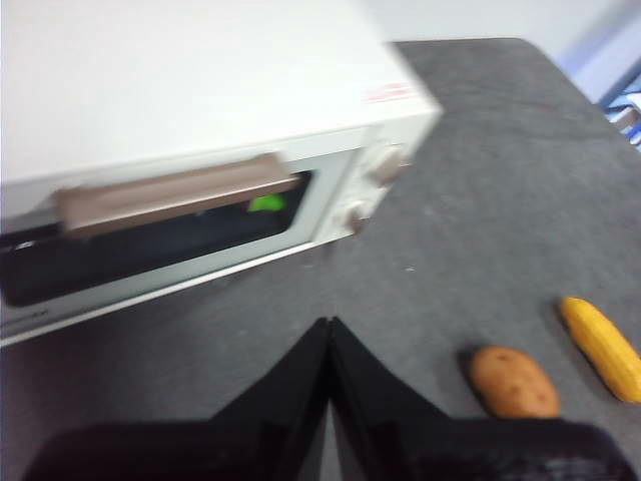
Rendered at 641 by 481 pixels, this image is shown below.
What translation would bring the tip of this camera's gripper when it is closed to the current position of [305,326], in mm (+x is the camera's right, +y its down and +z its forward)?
(-23, 56, 331)

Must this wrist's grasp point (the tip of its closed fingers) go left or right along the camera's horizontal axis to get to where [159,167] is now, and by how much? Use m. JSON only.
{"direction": "left", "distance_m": 0.098}

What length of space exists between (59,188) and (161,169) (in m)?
0.053

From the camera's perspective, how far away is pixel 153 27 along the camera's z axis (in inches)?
12.53

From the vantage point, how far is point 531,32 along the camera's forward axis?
1.007 meters

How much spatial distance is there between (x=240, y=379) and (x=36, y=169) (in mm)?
247

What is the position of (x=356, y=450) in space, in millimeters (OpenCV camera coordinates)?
(5, 39, 85)

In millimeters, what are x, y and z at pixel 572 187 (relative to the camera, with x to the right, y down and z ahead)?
(394, -86, 738)

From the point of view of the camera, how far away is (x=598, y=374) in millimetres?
538

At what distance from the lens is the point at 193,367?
39.9 cm

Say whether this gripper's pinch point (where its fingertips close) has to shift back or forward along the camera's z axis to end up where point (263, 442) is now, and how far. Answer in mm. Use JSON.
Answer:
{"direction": "back", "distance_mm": 65}

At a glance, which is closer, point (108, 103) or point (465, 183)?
point (108, 103)

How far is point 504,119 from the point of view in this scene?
31.05 inches

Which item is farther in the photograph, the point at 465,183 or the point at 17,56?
the point at 465,183

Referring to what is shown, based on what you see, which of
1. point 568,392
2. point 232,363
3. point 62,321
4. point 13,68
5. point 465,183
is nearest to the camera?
point 13,68

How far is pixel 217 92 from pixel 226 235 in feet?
0.419

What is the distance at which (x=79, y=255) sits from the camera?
1.008 ft

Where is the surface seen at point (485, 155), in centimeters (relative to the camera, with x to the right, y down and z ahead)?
(24.5, -13.3, 71.3)

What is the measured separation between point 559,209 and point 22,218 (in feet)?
2.245

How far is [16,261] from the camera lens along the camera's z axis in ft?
0.912

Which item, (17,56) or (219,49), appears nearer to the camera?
(17,56)

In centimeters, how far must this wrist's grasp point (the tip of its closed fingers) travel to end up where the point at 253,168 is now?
19.1

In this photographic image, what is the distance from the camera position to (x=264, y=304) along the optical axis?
45.3 centimetres

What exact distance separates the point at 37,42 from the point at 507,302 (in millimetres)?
523

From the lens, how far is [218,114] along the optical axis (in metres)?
0.292

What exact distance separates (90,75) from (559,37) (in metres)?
1.131

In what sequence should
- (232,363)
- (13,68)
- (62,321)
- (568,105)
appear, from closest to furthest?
(13,68) < (62,321) < (232,363) < (568,105)
